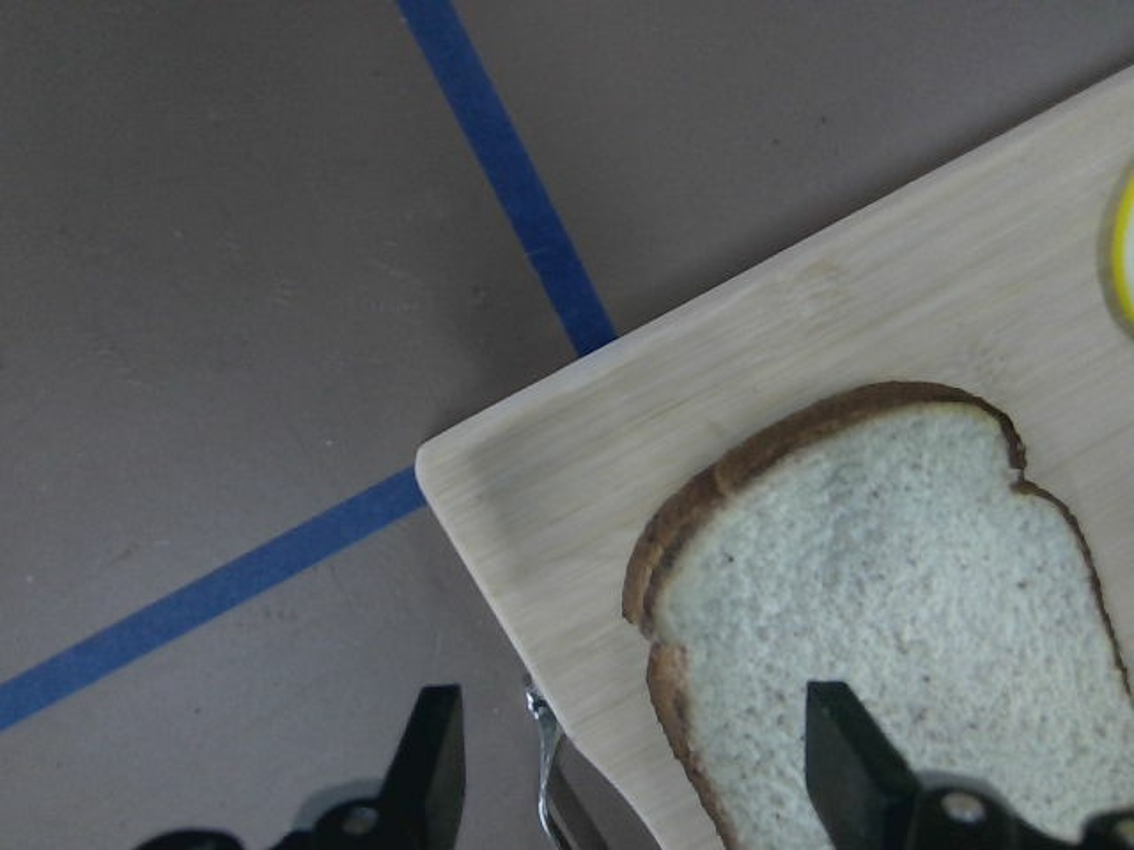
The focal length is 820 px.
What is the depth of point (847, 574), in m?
0.179
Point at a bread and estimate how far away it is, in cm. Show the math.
Location: (872, 544)
Opposite edges: (657, 711), (1093, 572)
Span in the image = √((1093 - 657)² + (711 - 572)²) = 458 px
True span ≈ 10.4 cm
Distance = focal length · true span / span in the image = 820 · 10.4 / 458 = 18.6 cm
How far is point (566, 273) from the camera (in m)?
0.183
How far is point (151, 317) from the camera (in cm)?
17.3
